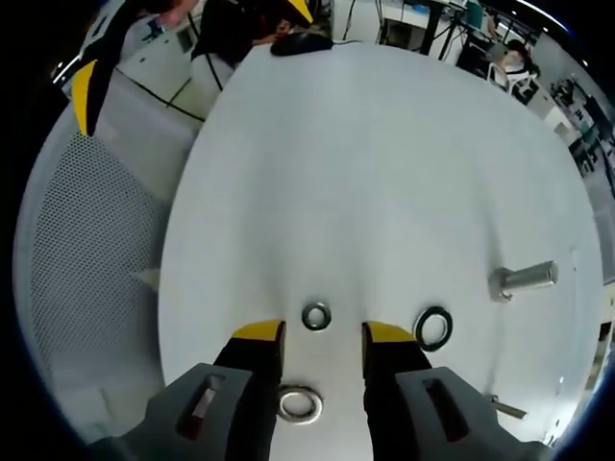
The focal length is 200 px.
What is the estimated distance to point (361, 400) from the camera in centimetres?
10.3

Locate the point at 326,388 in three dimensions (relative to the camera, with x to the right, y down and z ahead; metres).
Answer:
(0.008, 0.102, 0.107)

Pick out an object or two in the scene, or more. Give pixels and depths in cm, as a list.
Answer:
- small washer [316, 315]: 12.4 cm
- white table [384, 143]: 16.8 cm
- dark washer [433, 327]: 11.7 cm
- silvery washer [298, 403]: 10.3 cm

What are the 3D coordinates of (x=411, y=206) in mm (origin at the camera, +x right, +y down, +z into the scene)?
(77, -23, 147)

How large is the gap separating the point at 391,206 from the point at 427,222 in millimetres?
32

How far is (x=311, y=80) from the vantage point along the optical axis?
0.206 meters

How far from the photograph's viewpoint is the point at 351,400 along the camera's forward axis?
10.3 cm

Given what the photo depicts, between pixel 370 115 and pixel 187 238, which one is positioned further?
pixel 370 115

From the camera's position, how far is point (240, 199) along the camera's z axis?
0.153 meters

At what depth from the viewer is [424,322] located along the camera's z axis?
0.118m

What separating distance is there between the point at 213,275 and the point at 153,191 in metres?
0.112

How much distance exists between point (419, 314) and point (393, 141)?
0.497ft

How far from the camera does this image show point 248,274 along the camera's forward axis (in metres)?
0.134

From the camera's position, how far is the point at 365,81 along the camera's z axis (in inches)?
8.11

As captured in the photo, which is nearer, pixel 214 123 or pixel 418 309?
pixel 418 309

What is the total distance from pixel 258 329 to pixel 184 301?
3.21 inches

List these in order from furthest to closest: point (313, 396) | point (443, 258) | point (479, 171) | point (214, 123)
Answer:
point (214, 123)
point (479, 171)
point (443, 258)
point (313, 396)

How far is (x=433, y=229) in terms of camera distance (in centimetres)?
14.0
